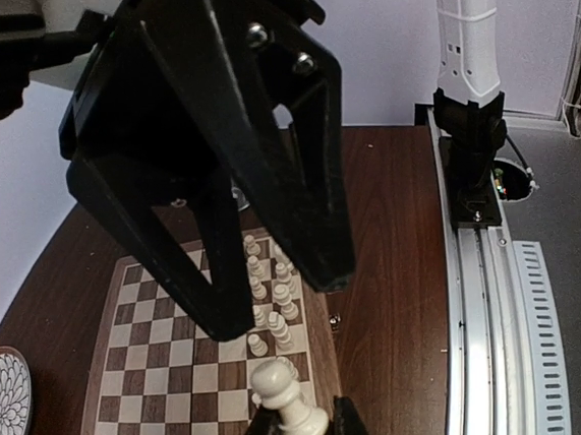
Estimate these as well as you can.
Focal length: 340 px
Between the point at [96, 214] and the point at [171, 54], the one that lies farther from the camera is the point at [96, 214].
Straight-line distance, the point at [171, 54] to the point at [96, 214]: 58 mm.
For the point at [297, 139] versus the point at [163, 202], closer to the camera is the point at [297, 139].
